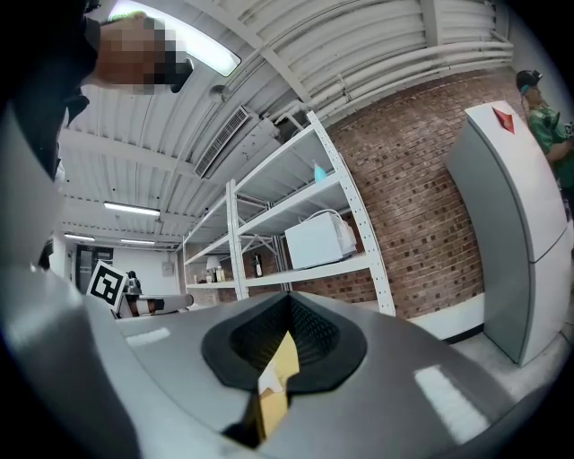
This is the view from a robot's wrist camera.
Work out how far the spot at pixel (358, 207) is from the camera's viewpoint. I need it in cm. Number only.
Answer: 54.4
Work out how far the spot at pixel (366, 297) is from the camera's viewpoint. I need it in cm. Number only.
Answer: 99.2
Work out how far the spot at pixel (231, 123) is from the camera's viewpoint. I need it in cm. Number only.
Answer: 120.0
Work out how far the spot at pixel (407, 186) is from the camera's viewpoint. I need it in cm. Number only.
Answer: 89.6
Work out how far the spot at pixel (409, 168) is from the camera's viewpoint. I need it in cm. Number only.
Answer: 88.6
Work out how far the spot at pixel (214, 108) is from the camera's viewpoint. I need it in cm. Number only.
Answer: 112.1
